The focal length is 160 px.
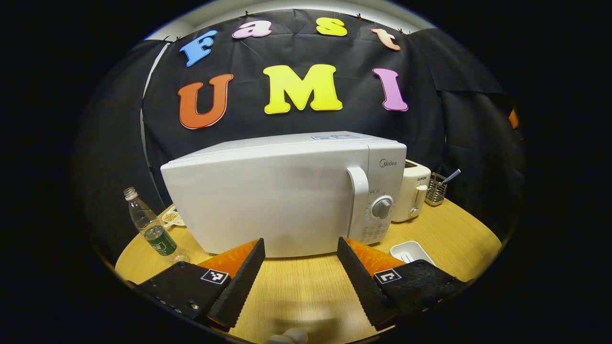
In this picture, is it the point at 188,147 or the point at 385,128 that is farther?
the point at 385,128

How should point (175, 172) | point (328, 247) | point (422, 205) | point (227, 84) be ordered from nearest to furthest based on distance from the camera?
point (175, 172) < point (328, 247) < point (422, 205) < point (227, 84)

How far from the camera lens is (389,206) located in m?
0.20

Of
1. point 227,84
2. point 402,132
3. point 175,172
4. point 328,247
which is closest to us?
point 175,172

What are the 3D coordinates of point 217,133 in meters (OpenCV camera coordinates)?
(-0.370, -0.199, 0.560)

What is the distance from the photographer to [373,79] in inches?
21.91

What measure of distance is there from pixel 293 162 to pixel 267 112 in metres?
0.51

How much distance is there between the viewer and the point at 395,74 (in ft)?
1.73

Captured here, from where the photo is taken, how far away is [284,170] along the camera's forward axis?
0.586 ft

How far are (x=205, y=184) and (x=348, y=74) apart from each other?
2.476 feet

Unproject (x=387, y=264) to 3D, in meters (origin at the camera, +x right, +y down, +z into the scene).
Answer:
(0.060, 0.074, 0.079)

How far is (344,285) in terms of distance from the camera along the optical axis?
0.18 meters

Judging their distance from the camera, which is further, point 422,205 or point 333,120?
point 333,120

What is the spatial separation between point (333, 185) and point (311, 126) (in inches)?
19.41

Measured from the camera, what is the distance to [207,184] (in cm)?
17.6

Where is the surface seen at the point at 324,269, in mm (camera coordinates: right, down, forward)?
(37, 195, 225)

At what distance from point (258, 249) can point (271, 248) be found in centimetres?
13.1

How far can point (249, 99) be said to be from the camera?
546 millimetres

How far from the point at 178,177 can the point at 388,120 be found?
2.655 feet

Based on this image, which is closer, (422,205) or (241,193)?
(241,193)

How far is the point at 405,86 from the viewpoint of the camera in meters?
0.54

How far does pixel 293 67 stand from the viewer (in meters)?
0.53

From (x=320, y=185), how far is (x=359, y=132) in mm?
557
